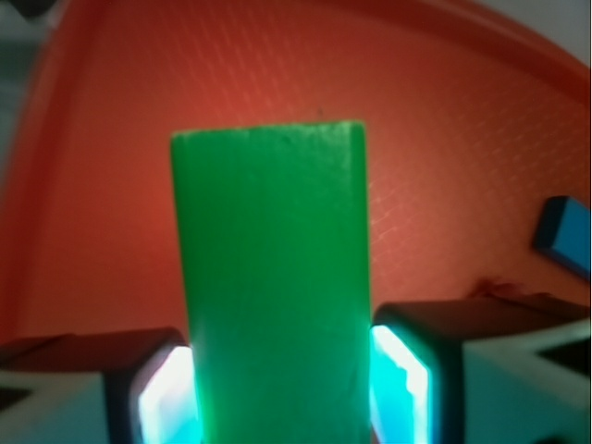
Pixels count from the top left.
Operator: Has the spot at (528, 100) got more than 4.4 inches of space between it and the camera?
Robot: yes
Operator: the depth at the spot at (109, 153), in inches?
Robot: 5.9 inches
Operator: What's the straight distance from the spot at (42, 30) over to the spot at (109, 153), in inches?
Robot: 3.4 inches
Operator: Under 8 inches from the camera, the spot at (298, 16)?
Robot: yes
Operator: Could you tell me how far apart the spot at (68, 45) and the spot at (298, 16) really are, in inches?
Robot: 4.6 inches
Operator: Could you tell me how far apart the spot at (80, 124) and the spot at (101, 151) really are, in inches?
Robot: 0.7 inches
